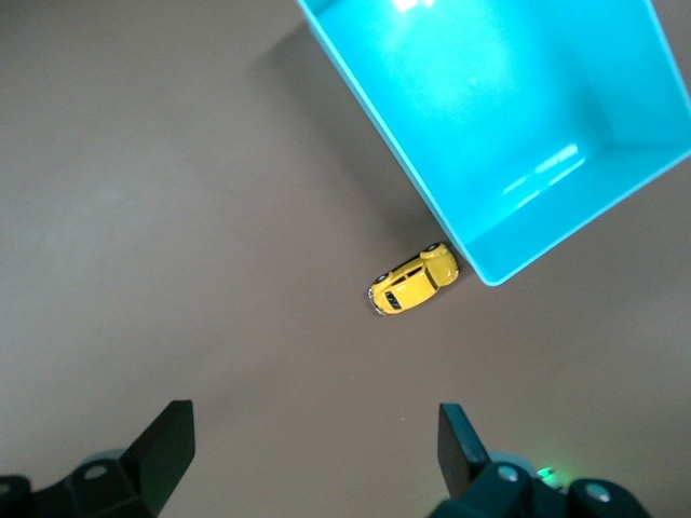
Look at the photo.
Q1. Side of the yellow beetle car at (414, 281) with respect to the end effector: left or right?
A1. right

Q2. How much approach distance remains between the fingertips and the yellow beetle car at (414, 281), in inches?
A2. ~12.1 inches

